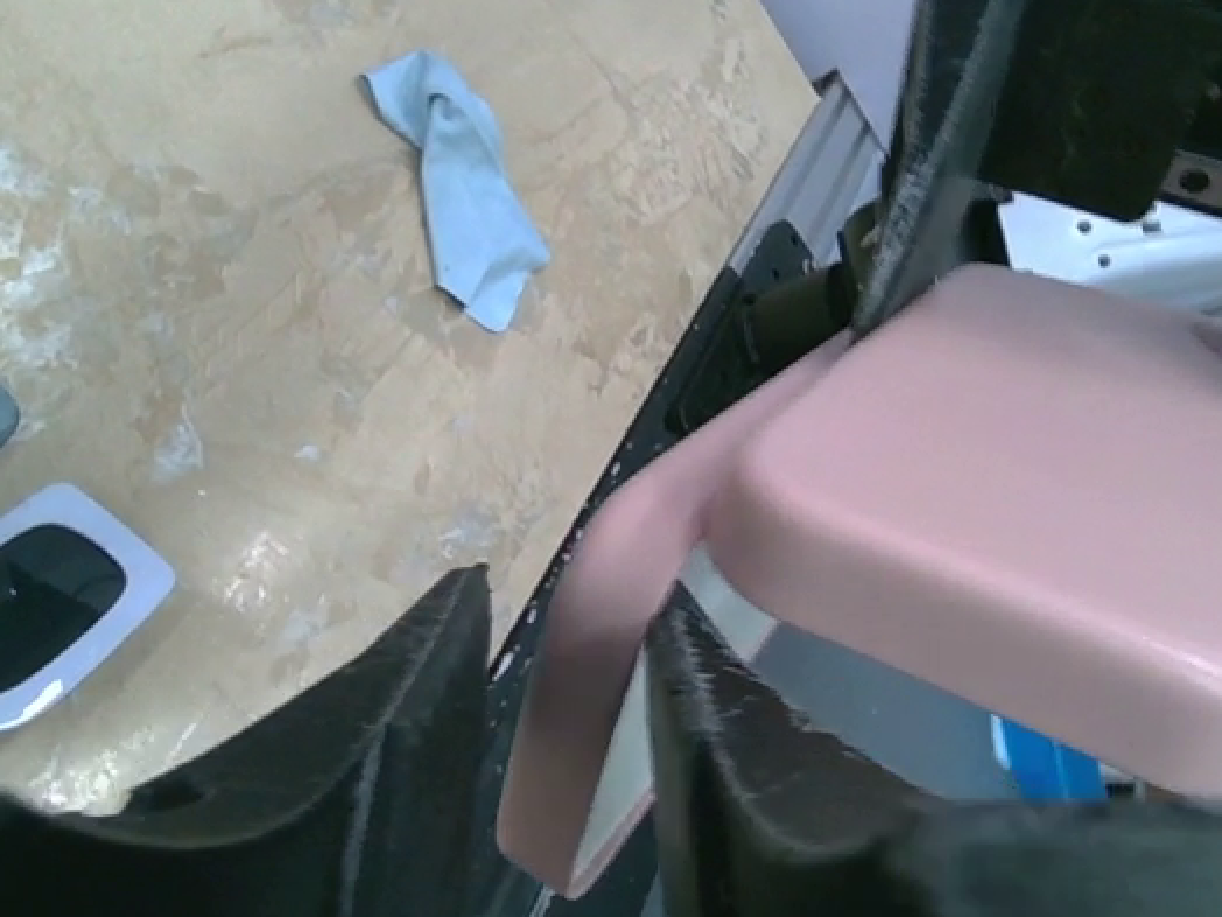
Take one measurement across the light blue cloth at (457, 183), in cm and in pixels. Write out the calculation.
Physical span ≈ 12.1 cm
Edge pixels: (406, 57), (512, 317)
Span in pixels = √((512 - 406)² + (317 - 57)²) = 281 px
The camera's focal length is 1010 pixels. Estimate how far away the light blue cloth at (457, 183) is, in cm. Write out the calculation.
Distance = focal length × physical span / span in pixels = 1010 × 12.1 / 281 = 43.5 cm
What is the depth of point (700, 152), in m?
0.602
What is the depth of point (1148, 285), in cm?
46.9
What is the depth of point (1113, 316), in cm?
19.8
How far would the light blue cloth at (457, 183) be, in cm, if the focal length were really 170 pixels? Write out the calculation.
Distance = focal length × physical span / span in pixels = 170 × 12.1 / 281 = 7.3 cm
